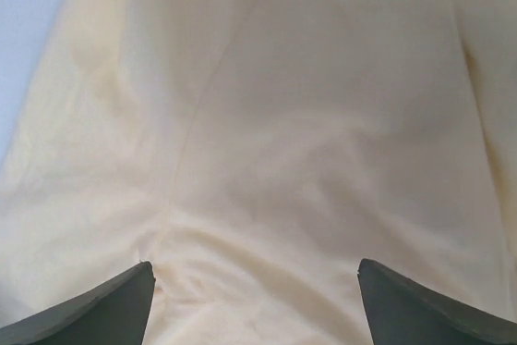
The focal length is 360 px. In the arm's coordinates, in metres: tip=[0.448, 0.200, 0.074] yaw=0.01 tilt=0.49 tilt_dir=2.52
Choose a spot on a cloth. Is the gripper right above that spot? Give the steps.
Cloth: pixel (252, 147)
Where the gripper would land: (303, 197)
Error right in the picture ~ -0.030 m
Error up in the picture ~ 0.025 m
Picture right, in the arm's axes = (cos(yaw), sin(yaw)) = (cos(0.01), sin(0.01)) = (1.000, 0.010)
Picture up, in the arm's axes = (-sin(yaw), cos(yaw)) = (-0.010, 1.000)
Move = error right * picture right + error up * picture up = -0.030 * (1.000, 0.010) + 0.025 * (-0.010, 1.000) = (-0.030, 0.025) m
New position = tip + move = (0.448, 0.200) + (-0.030, 0.025) = (0.418, 0.225) m
Length of the move = sqrt((-0.030)**2 + 0.025**2) = 0.039 m
Lined up (within 0.02 m)? 0.039 >= 0.02, so no
